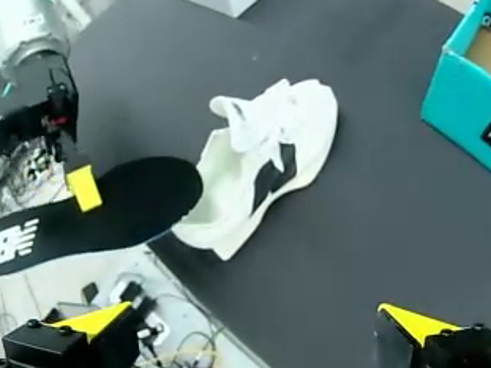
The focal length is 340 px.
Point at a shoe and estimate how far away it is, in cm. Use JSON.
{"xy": [272, 150], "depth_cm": 40.1}
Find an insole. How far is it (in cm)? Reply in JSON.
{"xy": [149, 195], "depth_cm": 33.6}
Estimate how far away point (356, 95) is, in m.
0.50
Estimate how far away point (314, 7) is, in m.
0.58
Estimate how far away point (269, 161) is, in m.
0.40
